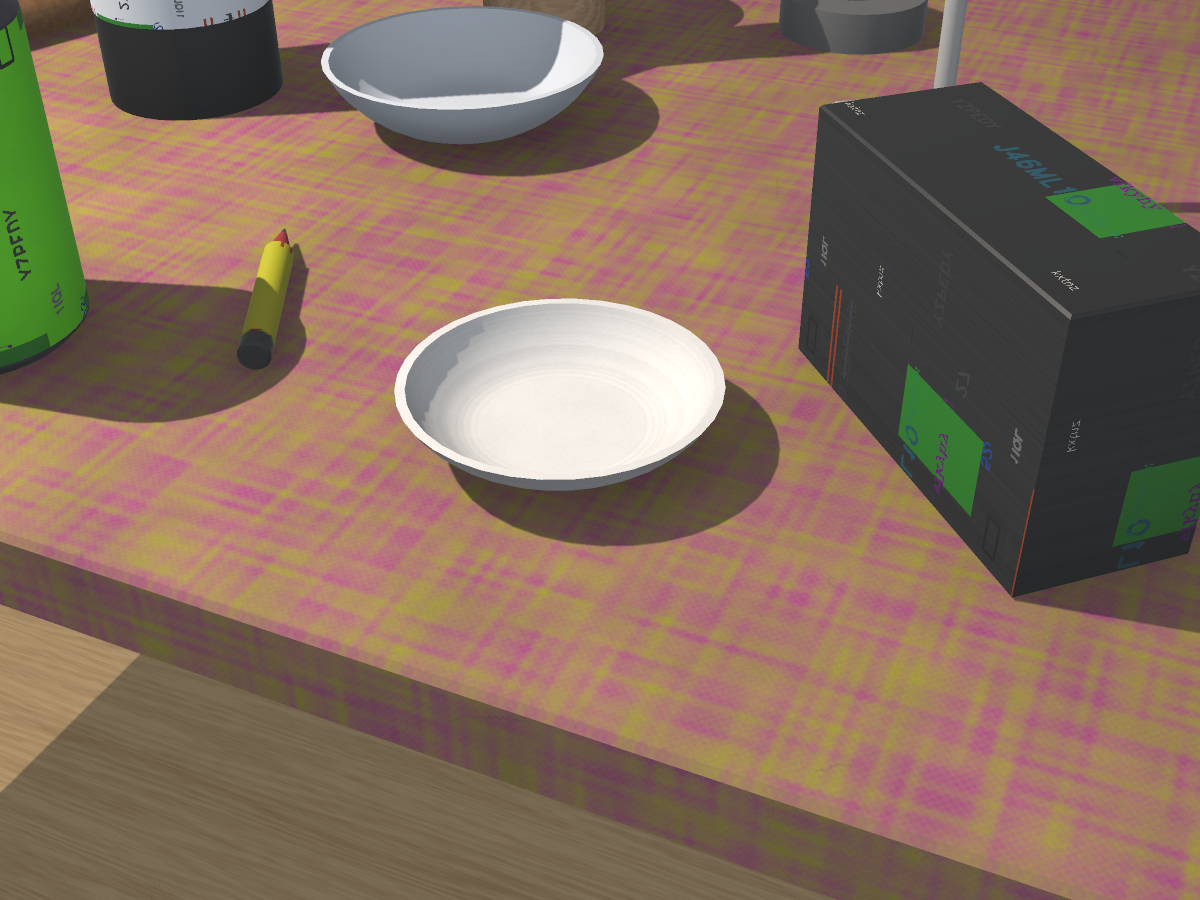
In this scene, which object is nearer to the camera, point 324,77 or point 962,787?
point 962,787

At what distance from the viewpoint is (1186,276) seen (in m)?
0.347

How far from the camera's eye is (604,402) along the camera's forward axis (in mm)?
449

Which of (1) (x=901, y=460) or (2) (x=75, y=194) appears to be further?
(2) (x=75, y=194)

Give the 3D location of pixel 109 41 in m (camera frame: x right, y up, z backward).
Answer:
(-0.207, 0.173, -0.624)

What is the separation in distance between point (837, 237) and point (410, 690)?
0.184 meters

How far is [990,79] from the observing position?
0.668 meters

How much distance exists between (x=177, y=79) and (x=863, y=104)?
0.325m

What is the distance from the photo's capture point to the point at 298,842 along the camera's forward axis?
1206mm

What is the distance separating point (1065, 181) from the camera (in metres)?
0.388

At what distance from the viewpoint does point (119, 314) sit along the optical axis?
0.501 m

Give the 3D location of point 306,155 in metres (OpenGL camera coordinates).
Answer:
(-0.120, 0.121, -0.605)

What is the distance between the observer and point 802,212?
1.841 feet

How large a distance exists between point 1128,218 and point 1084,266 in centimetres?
3.0

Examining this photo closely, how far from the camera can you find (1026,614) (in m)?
0.377

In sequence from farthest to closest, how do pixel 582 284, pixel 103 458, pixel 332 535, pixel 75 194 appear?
pixel 75 194, pixel 582 284, pixel 103 458, pixel 332 535

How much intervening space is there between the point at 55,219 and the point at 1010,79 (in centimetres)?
42.1
